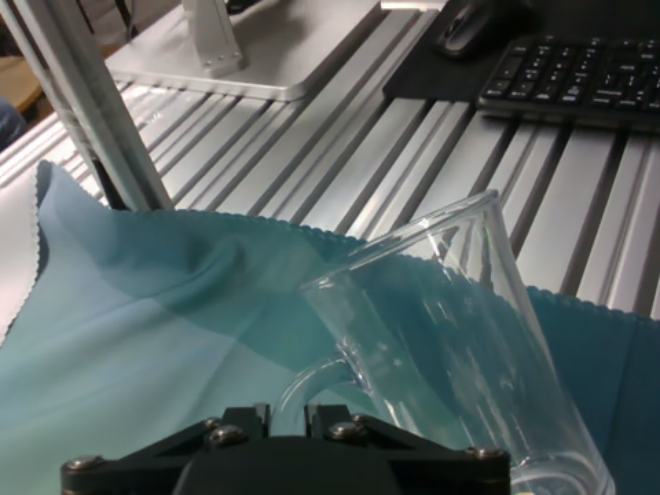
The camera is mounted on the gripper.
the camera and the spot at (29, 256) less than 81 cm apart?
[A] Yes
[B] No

A

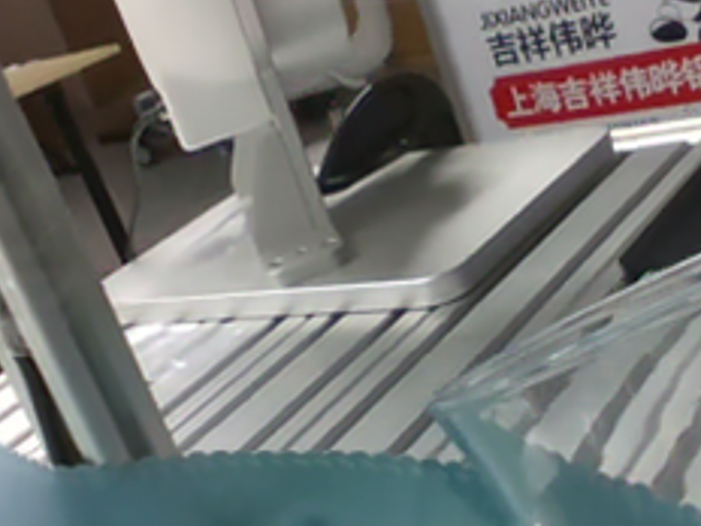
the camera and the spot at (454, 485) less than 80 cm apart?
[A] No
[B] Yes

B

